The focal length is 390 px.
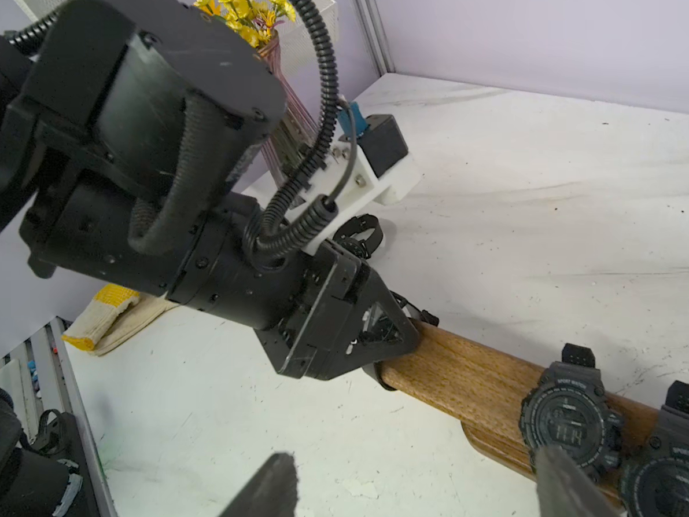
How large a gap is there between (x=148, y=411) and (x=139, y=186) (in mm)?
390

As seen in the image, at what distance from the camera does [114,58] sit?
0.139 m

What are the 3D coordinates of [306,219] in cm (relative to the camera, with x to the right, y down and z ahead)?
(-1.5, -1.7, 18.2)

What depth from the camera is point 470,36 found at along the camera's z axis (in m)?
0.627

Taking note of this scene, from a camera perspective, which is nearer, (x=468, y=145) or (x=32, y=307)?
(x=468, y=145)

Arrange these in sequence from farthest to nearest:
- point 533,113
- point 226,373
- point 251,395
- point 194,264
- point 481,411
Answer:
point 533,113 → point 226,373 → point 251,395 → point 481,411 → point 194,264

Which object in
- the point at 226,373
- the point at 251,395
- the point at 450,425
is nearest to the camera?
the point at 450,425

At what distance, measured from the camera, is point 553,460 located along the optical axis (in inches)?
3.21

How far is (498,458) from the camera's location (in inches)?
11.12

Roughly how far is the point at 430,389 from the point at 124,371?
0.429m

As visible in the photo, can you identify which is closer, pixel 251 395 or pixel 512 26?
pixel 251 395

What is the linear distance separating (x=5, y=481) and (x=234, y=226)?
0.352m

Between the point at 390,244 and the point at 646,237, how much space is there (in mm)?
280

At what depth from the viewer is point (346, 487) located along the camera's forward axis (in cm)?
32.9

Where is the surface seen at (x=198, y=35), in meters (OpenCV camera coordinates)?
(-0.051, -0.076, 0.151)

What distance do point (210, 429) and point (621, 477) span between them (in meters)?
0.371

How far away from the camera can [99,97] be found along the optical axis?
0.148 meters

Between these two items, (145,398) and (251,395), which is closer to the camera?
(251,395)

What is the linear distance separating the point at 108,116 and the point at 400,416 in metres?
0.294

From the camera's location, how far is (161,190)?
6.44 inches

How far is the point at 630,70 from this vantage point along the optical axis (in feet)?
1.487

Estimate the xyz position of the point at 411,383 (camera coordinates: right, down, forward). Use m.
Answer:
(0.049, 0.082, 0.272)

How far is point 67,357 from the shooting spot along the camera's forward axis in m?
0.608
